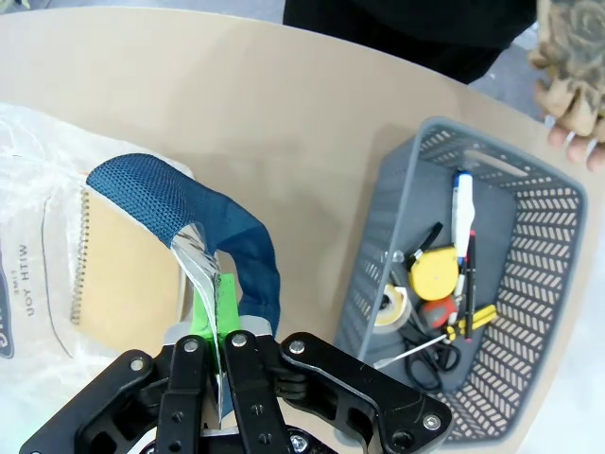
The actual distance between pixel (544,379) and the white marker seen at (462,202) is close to 11.9 inches.
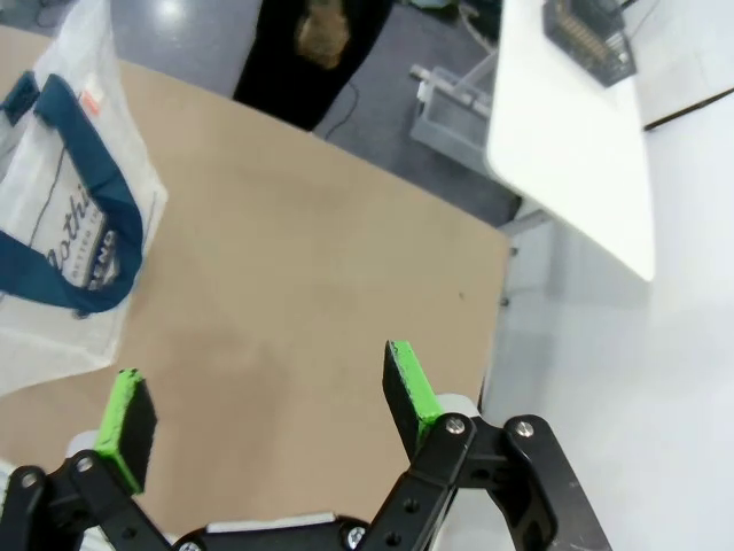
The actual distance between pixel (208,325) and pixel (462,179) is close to 58.6 inches.
